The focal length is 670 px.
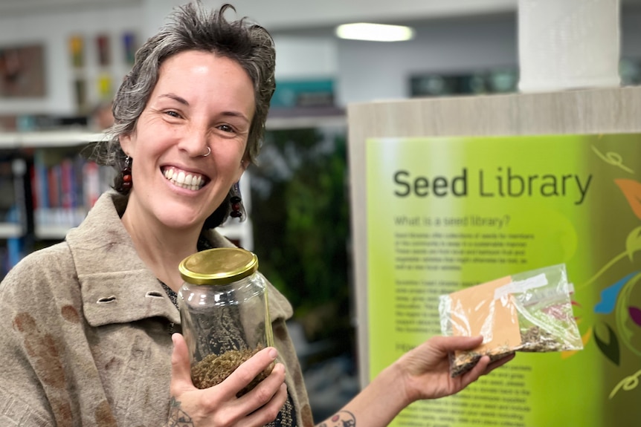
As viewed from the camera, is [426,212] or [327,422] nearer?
[327,422]

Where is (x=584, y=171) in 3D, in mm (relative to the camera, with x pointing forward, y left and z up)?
(1589, -630, 99)

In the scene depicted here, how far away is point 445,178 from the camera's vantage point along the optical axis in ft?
5.62

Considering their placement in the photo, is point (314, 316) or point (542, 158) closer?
point (542, 158)

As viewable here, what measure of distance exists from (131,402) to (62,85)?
7493mm

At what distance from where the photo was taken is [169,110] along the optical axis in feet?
3.66

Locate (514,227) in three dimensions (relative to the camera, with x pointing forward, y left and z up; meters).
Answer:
(1.66, -0.48, -0.04)

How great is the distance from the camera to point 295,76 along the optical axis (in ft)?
31.6

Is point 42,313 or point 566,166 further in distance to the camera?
point 566,166

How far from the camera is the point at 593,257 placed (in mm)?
1599

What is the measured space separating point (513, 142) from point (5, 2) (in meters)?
7.30

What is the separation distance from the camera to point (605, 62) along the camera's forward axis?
5.50 feet

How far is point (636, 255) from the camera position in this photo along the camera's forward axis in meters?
1.56

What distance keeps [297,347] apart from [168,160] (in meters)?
3.02

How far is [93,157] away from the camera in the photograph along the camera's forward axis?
50.2 inches

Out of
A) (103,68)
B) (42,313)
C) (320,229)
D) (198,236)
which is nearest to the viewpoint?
(42,313)

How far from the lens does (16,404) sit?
96 centimetres

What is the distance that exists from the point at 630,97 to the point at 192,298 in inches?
45.5

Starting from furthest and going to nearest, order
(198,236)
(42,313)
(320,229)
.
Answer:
(320,229) → (198,236) → (42,313)

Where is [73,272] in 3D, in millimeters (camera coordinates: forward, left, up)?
(1071, 397, -94)

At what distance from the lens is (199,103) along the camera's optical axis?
110 cm

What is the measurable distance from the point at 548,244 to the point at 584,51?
496 mm

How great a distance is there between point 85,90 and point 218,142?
710 cm
